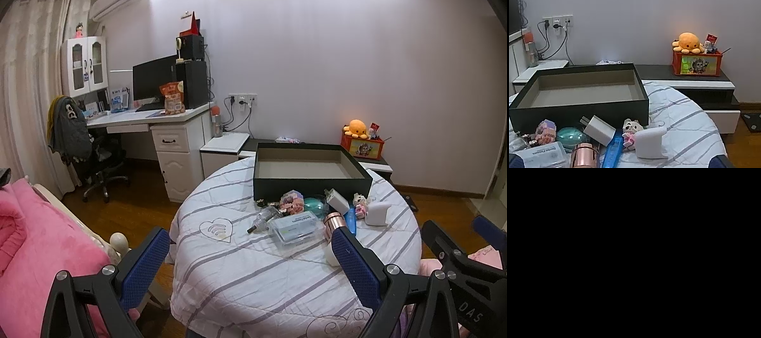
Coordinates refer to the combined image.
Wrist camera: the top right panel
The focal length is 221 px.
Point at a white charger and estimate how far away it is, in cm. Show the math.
Position in the image: (599, 128)
Opposite edges: (582, 119), (612, 138)
Apparent size = sqrt((612 - 582)^2 + (138 - 119)^2) = 36 px
Physical size ≈ 6.5 cm
Depth = focal length * physical size / apparent size = 221 * 6.5 / 36 = 39.9 cm
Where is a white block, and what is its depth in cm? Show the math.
Position in the image: (648, 142)
Opposite edges: (633, 143), (661, 142)
Apparent size = sqrt((661 - 633)^2 + (143 - 142)^2) = 28 px
Physical size ≈ 4.5 cm
Depth = focal length * physical size / apparent size = 221 * 4.5 / 28 = 35.5 cm
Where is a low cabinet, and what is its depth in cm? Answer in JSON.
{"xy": [690, 81], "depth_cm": 134.0}
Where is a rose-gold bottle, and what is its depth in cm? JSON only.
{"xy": [584, 158], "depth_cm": 31.4}
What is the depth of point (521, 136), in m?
0.39
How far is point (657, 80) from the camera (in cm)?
136.9
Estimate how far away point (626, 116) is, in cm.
41.6
